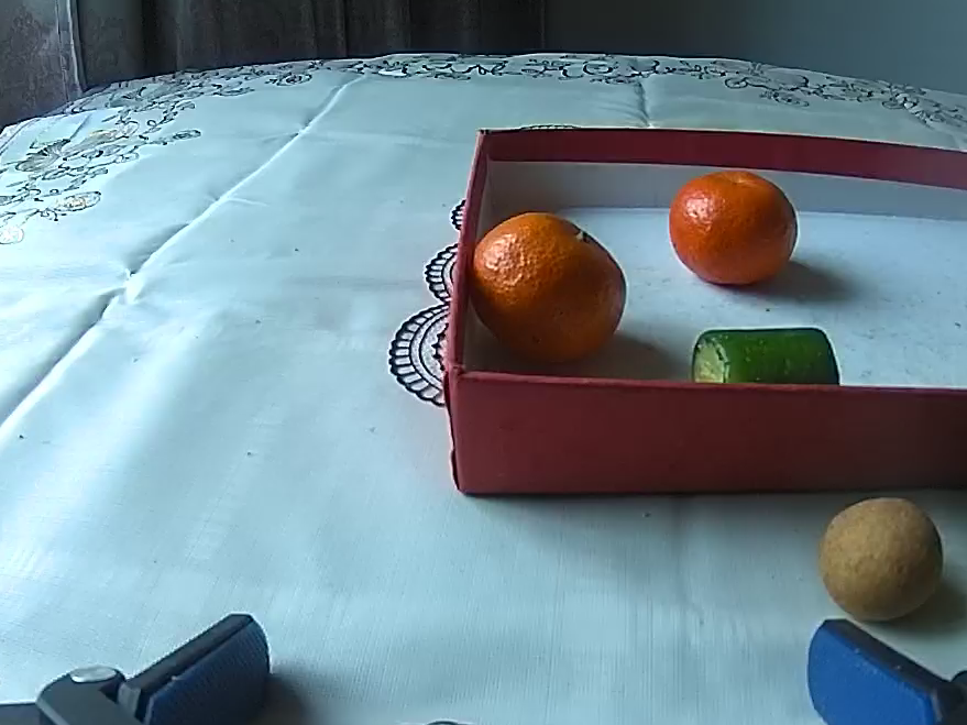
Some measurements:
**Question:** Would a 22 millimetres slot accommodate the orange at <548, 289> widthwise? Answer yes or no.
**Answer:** No

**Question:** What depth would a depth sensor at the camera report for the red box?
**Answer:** About 301 millimetres

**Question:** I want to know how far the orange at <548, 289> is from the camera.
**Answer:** About 216 millimetres

